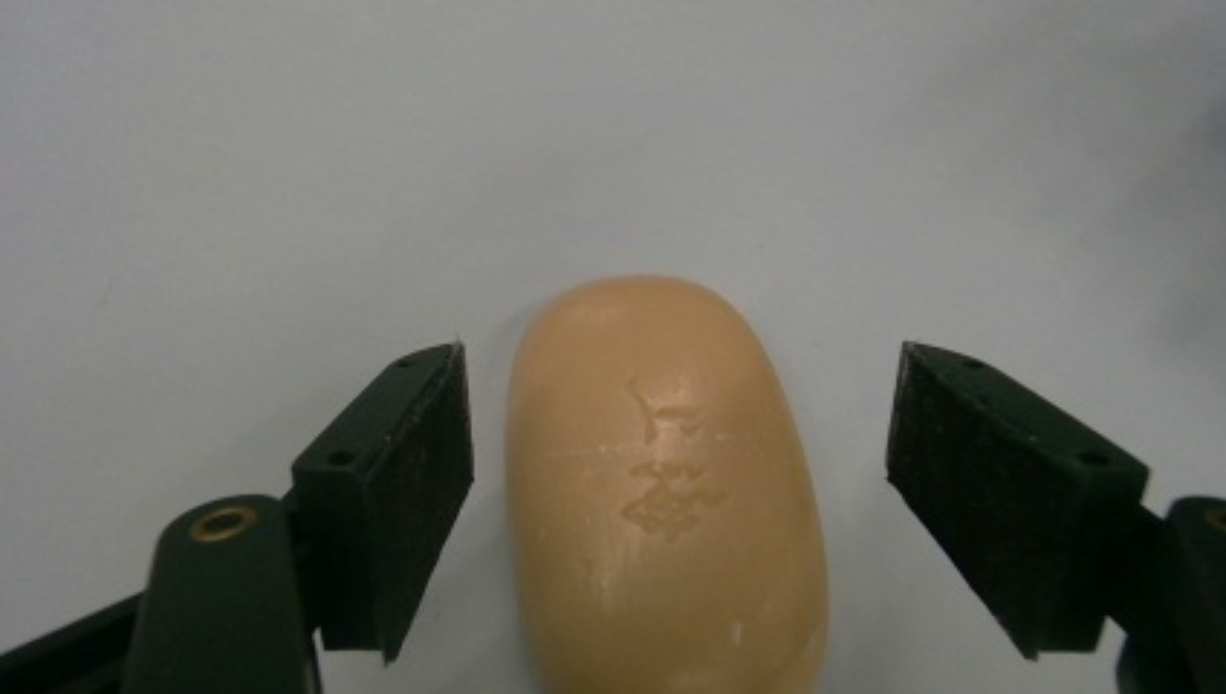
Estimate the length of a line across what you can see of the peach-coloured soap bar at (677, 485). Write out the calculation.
Physical size ~ 5.6 cm
Opposite edges: (510, 485), (811, 485)
Size in the image = 811 - 510 = 301 px
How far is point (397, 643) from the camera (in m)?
0.074
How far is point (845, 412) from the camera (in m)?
0.145
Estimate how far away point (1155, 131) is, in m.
0.198
